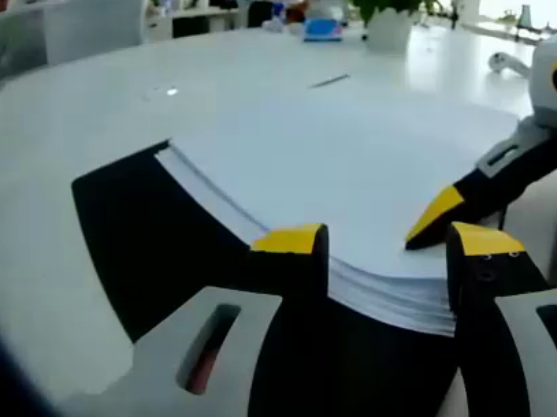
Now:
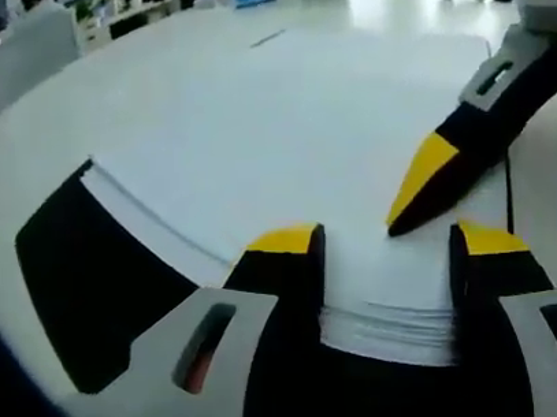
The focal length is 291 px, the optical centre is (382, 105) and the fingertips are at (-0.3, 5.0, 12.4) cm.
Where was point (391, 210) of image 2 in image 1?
[409, 232]
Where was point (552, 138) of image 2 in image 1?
[549, 204]
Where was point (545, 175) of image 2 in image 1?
[534, 229]
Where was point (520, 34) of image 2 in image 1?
[531, 125]
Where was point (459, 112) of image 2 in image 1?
[472, 175]
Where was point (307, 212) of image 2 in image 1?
[334, 216]
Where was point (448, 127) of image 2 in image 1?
[461, 184]
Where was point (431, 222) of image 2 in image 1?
[438, 245]
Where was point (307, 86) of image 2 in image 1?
[362, 130]
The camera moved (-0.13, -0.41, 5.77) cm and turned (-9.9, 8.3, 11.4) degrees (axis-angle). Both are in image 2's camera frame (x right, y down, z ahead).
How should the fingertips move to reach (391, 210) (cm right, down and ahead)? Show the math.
Match in image 1: (409, 232)
Lens distortion: too large to triangulate
Depth by eye: about 12.5 cm
Right of the camera: about 0.4 cm
Down from the camera: about 4.7 cm
Offset = (right, down, depth) - fingertips = (0.4, 4.7, 12.5) - (-0.3, 5.0, 12.4) = (0.7, -0.3, 0.1) cm
Is that point where the fingertips would close? yes
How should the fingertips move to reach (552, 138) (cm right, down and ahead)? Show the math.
Match in image 1: (549, 204)
Lens distortion: too large to triangulate
Depth by eye: about 18.4 cm
Right of the camera: about 12.3 cm
Down from the camera: about 2.4 cm
Offset = (right, down, depth) - fingertips = (12.3, 2.4, 18.4) - (-0.3, 5.0, 12.4) = (12.6, -2.6, 6.0) cm
Is that point where the fingertips would close? no
